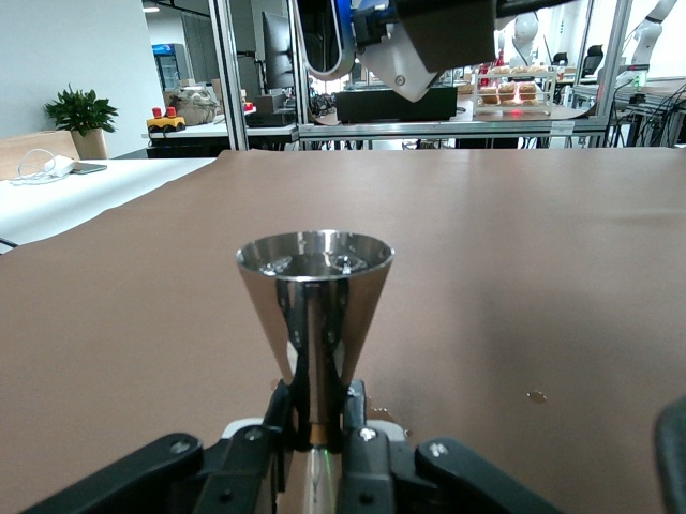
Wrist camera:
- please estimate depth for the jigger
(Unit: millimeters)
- 102 mm
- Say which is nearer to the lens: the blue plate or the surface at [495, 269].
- Not found
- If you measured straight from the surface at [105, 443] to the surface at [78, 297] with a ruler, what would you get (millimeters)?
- 236 mm
